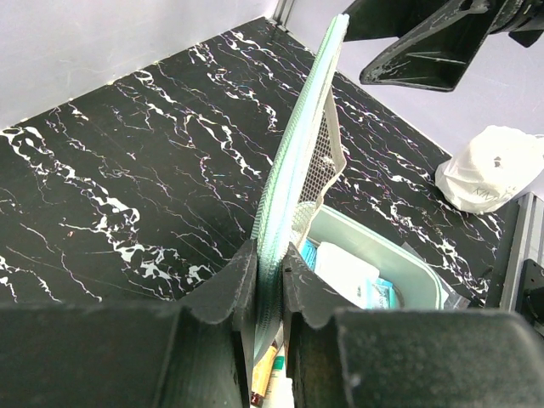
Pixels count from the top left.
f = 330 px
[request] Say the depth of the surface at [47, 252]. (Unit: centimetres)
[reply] The surface at [47, 252] sits about 37.5cm away.
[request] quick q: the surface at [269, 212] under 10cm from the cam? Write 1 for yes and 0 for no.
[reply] 0
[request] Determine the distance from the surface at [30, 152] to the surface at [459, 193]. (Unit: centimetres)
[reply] That's roughly 69.0cm.
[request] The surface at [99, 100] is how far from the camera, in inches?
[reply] It's about 19.9in away.
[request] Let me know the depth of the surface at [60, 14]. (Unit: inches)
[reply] I'd say 15.6in.
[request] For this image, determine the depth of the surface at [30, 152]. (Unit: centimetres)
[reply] Roughly 42.8cm.
